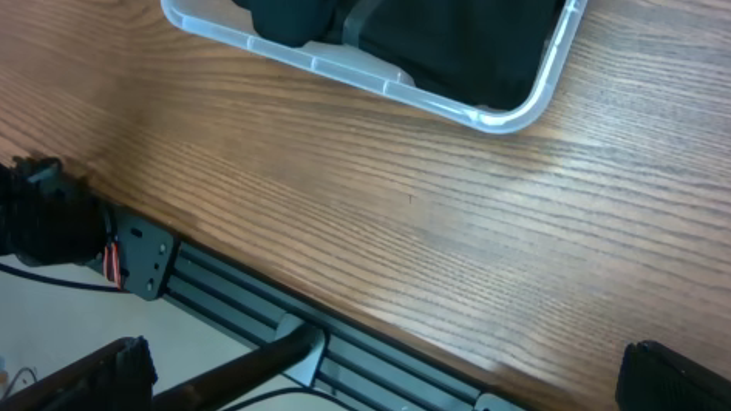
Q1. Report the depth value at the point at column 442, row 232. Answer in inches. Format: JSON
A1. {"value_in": 16.2}

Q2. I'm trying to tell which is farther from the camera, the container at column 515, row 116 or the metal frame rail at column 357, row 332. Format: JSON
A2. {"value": "metal frame rail"}

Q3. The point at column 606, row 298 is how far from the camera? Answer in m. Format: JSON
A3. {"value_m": 0.365}

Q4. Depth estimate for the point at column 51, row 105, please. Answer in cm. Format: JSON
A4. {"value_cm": 58.6}

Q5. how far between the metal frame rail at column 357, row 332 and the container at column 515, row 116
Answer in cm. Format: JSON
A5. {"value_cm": 23.6}

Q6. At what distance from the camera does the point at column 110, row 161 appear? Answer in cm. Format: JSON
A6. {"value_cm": 54.8}

